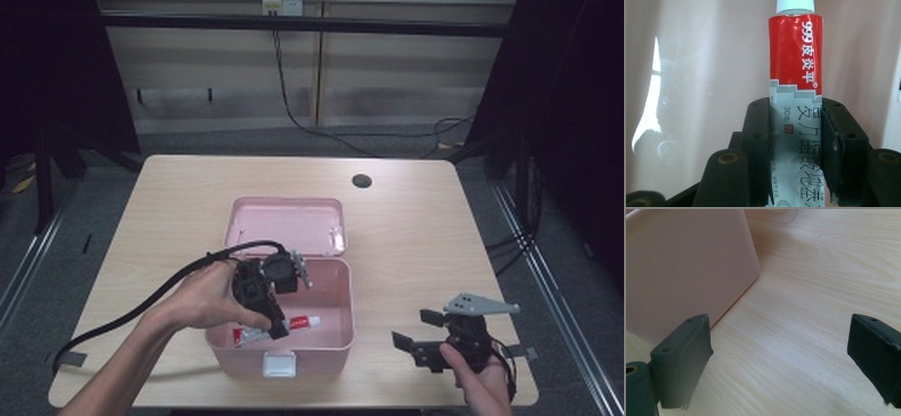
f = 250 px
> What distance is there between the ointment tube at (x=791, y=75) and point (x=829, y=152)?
Approximately 3.2 cm.
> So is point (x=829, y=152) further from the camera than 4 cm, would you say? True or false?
true
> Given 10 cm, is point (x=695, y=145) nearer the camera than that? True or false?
false
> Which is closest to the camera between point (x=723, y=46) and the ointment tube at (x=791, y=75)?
Pretty sure it's the ointment tube at (x=791, y=75).
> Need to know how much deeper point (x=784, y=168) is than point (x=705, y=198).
My estimate is 3.7 cm.
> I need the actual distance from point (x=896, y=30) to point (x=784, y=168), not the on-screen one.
Somewhere around 7.3 cm.
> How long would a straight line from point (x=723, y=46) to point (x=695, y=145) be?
Close to 8.6 cm.
